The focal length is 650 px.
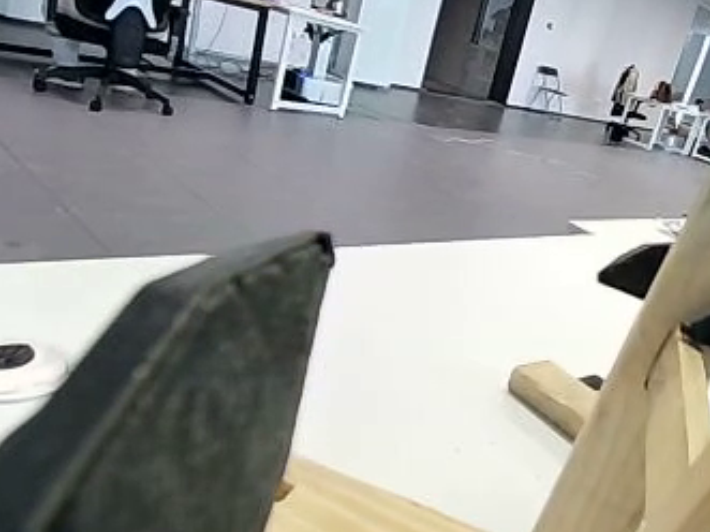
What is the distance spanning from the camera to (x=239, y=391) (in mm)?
77

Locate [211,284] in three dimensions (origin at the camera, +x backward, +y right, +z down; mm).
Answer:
(-74, -15, 2)

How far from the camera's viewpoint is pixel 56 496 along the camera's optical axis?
55 millimetres

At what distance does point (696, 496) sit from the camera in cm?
13.1

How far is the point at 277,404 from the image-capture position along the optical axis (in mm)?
87

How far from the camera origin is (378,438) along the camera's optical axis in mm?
435

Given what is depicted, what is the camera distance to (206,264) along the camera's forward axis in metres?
0.081

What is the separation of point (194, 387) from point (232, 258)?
20 mm

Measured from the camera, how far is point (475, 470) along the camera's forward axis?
0.423 meters

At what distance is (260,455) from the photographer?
0.083m

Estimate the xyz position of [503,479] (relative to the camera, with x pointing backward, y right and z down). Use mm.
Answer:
(-418, 95, 138)

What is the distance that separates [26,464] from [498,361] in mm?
533

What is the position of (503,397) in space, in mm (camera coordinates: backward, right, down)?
(-515, 118, 106)

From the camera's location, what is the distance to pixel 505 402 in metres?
0.509
